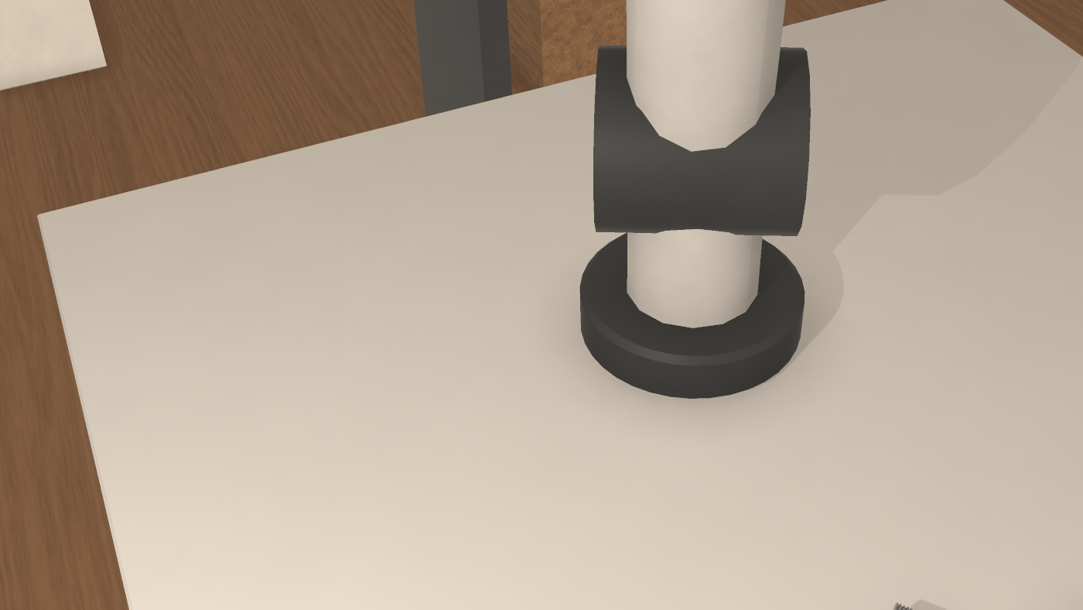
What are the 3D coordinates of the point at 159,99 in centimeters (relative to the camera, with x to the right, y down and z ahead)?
(-71.6, -38.5, 262.7)

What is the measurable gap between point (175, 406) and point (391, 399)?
5.20 inches

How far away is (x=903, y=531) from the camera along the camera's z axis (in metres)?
0.763

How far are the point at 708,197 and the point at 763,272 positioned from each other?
132mm

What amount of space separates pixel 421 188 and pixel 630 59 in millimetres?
312

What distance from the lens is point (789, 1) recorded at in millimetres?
2827

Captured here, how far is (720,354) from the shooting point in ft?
2.701

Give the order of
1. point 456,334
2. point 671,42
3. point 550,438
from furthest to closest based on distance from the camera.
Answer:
point 456,334, point 550,438, point 671,42

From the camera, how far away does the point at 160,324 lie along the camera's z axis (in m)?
0.914

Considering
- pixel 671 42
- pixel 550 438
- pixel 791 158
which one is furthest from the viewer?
pixel 550 438

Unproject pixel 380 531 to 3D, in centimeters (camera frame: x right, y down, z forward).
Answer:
(-8.9, 12.5, 77.6)

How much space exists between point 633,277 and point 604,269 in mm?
40

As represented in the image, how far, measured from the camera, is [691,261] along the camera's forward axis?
31.84 inches

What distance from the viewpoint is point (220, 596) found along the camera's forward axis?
0.745 meters

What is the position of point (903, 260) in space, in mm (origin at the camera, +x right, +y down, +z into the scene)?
(242, -30, 938)

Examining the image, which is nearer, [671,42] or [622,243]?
[671,42]

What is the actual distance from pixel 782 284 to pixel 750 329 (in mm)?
48

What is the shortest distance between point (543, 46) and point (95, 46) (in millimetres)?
882

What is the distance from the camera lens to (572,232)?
973mm

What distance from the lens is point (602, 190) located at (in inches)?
30.14

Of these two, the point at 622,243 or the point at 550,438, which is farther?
the point at 622,243

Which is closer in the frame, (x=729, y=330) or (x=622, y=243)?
(x=729, y=330)

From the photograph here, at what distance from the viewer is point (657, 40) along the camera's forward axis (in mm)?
702
